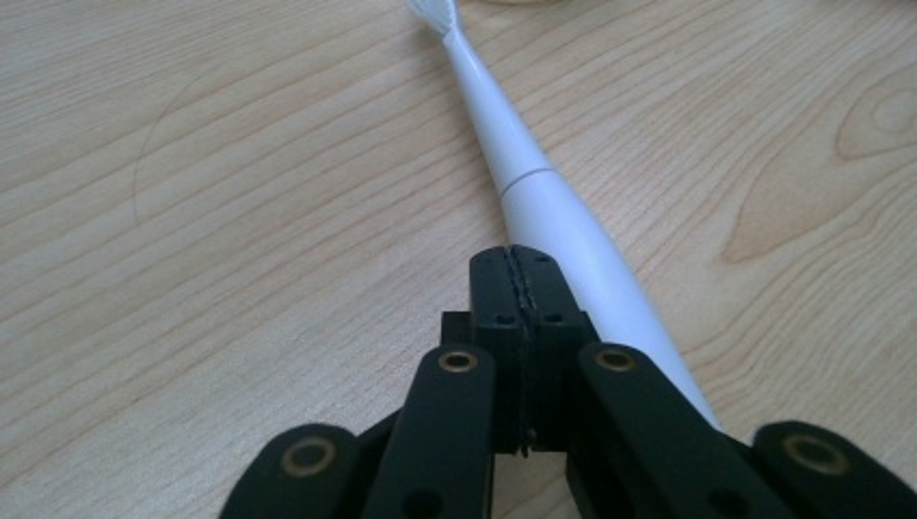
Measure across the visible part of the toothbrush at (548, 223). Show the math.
Actual span ≈ 1.8 cm
Edges: (519, 243), (583, 201)
Apparent span = sqrt((583 - 519)^2 + (243 - 201)^2) = 77 px
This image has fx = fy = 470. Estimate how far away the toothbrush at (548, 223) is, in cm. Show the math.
Depth = focal length * actual span / apparent span = 470 * 1.8 / 77 = 11.0 cm
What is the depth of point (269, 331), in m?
0.115
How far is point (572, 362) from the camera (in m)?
0.074
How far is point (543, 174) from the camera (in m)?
0.108
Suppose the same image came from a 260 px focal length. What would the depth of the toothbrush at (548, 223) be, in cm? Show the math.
Depth = focal length * actual span / apparent span = 260 * 1.8 / 77 = 6.1 cm
